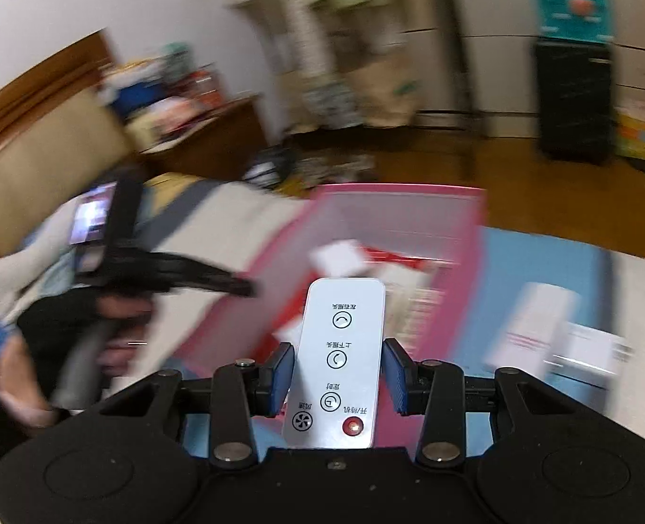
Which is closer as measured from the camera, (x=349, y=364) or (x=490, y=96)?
(x=349, y=364)

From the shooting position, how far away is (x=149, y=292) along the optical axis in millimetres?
257

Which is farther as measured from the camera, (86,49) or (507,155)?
(507,155)

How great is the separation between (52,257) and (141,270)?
777 mm

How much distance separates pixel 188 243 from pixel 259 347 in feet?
1.260

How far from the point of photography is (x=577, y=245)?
0.381 meters

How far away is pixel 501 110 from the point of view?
1388 mm

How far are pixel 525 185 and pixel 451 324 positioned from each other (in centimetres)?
114.4

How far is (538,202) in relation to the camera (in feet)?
3.607

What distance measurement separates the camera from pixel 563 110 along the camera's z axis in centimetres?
105.8

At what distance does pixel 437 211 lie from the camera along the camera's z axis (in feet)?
1.271

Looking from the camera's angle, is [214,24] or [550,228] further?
[214,24]

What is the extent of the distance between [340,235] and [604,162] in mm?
1366

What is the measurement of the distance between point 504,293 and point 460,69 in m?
1.570

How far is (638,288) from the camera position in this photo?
29.1cm

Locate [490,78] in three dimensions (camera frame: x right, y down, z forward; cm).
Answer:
(74.3, -83.2, 130.5)

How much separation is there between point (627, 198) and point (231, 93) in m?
1.803

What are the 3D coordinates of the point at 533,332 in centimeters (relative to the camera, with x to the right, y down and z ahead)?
(20.6, 6.9, 29.7)

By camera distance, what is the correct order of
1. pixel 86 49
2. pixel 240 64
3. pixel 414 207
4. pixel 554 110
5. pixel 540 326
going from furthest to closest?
pixel 240 64
pixel 554 110
pixel 86 49
pixel 414 207
pixel 540 326

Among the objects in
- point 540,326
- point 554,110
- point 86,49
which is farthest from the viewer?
point 554,110

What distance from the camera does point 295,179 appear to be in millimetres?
1232

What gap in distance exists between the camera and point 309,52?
115.8cm

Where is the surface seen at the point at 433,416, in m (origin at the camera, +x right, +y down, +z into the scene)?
(0.023, 0.033, 0.067)
